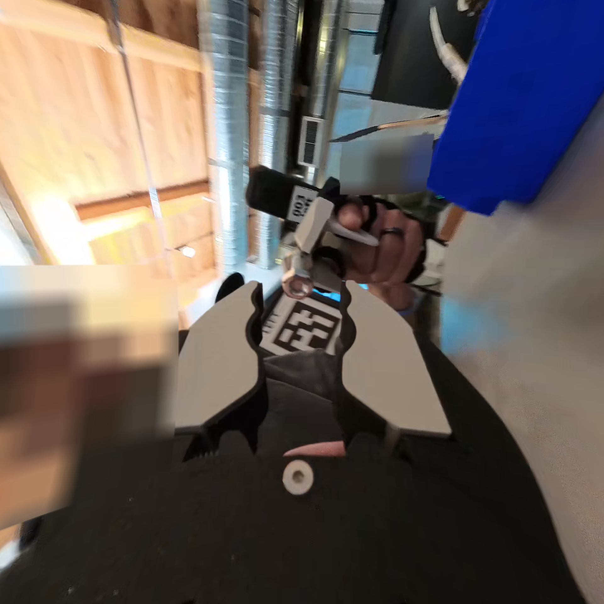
distance camera pixel (191, 76)
The depth is 2.68 m.
What's the depth of pixel (0, 77) in this frame?
I'd estimate 1.27 m.
the depth at pixel (372, 574)?
Pixel (372, 574) sits about 0.04 m away.
Which has more distance from the camera: pixel (543, 18) or pixel (351, 415)?
Pixel (543, 18) is the more distant one.
More than 4 m between the camera and pixel (182, 12)? (yes/no)
No.
